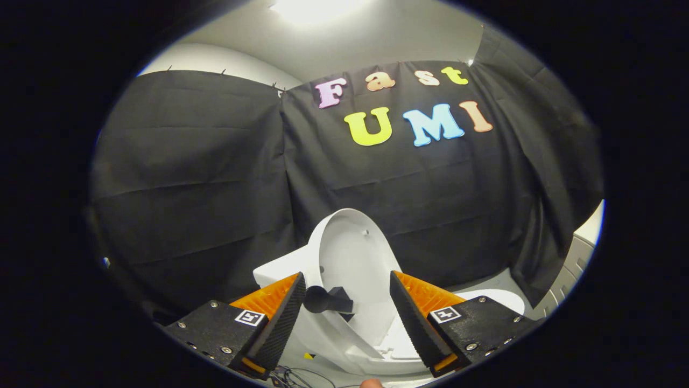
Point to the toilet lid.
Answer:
(352, 258)

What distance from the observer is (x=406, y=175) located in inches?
42.61

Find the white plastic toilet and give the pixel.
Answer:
[377,345]

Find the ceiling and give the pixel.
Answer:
(344, 43)

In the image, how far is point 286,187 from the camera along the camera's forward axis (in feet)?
3.713

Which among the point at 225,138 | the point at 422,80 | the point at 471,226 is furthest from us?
the point at 422,80

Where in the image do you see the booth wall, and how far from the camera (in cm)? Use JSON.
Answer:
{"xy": [215, 178], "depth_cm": 74.0}

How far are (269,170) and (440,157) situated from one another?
1120mm

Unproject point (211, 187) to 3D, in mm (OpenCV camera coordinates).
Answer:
(-722, -80, 710)

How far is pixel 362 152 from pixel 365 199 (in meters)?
0.369

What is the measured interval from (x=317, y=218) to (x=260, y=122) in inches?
35.99

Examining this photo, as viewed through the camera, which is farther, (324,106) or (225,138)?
(324,106)

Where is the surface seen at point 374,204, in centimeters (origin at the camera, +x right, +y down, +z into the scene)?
(15.4, 2.4, 111.4)

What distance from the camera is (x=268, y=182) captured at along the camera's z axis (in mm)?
1026

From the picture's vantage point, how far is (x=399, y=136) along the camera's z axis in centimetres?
110.7

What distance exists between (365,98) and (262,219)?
1.251 m

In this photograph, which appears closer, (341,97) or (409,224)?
(409,224)

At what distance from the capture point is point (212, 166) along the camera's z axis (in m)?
0.731

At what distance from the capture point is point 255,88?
3.480 ft

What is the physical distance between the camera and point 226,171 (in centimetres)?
80.3

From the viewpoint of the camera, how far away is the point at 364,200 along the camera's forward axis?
1.127m
